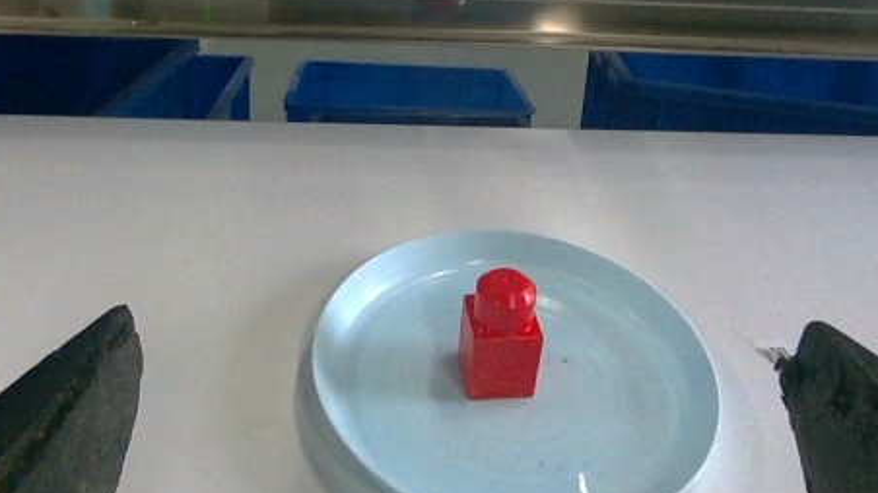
[request] need to line the fingers up with the pale blue plate, which way, left or right? Reply in plain English.
[reply] It's right for the pale blue plate.
[request] State the distance between the gripper fingertips and the red block. In centimeters, please. Reply in plain English.
[reply] 24.3 cm.
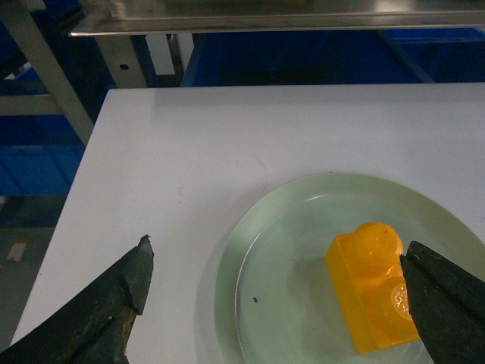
[request] need to line the fingers up with the shallow round pale green plate at (280, 250), which way, left or right? Reply in plain English.
[reply] It's right for the shallow round pale green plate at (280, 250).
[request] State the distance between the gripper fingertips and the orange-yellow block at (371, 288). In centimeters, please. Reply in plain English.
[reply] 8.4 cm.
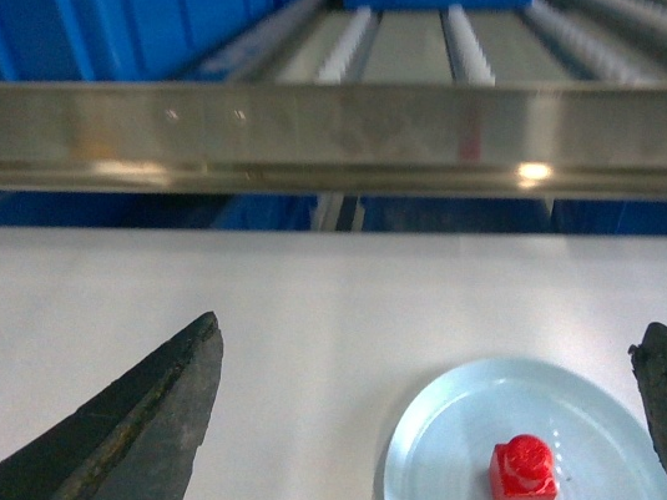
[request] need to line the fingers up with the pale blue plate at (439, 458), which way, left or right? Reply in plain English.
[reply] It's right for the pale blue plate at (439, 458).
[request] State the distance between the gripper fingertips and the red block at (524, 470). In centimeters, please. Reply in plain English.
[reply] 23.7 cm.
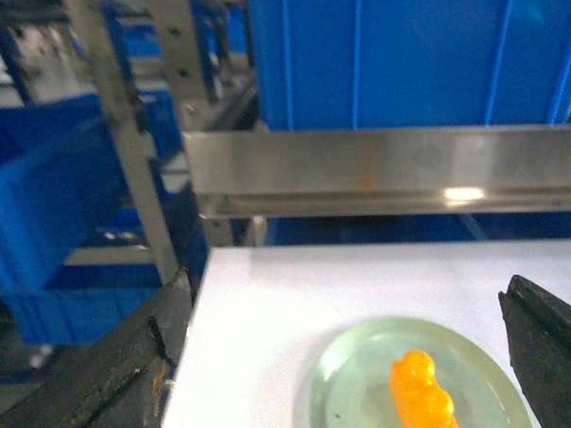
[request] need to line the fingers up with the green plate, which way, left or right? Reply in plain English.
[reply] It's right for the green plate.
[request] State the distance between the gripper fingertips and the yellow block. In centimeters, please. Reply in plain English.
[reply] 23.9 cm.
